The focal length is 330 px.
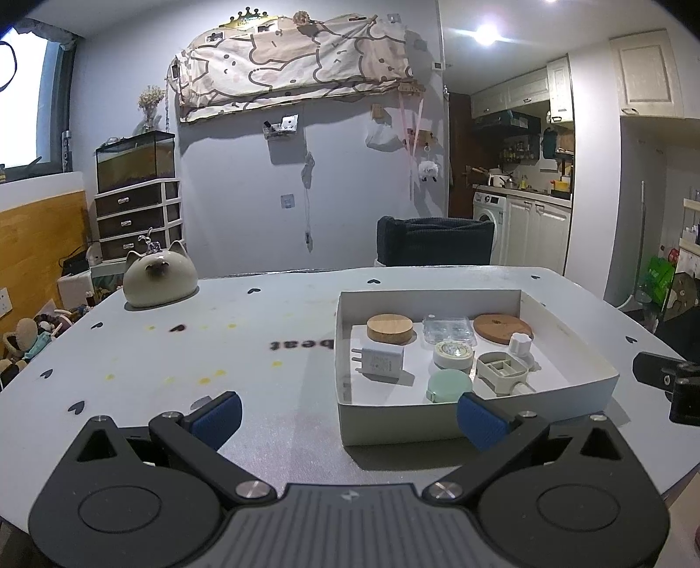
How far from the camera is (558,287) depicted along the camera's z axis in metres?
0.660

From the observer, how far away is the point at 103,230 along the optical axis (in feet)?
3.269

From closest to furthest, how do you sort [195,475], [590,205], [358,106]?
[195,475] → [358,106] → [590,205]

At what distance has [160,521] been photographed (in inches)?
1.75

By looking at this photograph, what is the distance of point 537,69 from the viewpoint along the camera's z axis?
1.629 m

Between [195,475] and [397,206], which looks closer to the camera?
[195,475]

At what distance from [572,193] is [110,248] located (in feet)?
8.322

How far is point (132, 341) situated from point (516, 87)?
122.57 inches

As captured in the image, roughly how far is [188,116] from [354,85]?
0.675 metres

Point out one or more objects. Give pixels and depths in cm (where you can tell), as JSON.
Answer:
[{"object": "clear plastic case", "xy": [449, 332]}, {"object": "white charger plug", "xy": [379, 361], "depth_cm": 37.2}, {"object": "ceramic cat pot", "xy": [159, 278], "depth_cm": 58.7}, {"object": "white knob", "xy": [519, 343], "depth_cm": 37.1}, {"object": "cork coaster", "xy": [499, 327], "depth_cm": 46.7}, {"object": "round wooden lid", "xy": [390, 329], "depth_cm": 45.5}]

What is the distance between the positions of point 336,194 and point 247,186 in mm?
369

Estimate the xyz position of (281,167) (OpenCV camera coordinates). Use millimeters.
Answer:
(-275, -609, 1198)

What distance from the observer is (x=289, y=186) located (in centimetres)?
123.5

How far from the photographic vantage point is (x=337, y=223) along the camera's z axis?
1.310m

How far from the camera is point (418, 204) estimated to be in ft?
4.263

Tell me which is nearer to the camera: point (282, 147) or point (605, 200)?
point (282, 147)

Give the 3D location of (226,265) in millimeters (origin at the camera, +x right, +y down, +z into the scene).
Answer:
(-532, -233, 1341)

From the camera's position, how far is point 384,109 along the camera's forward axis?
111.2cm
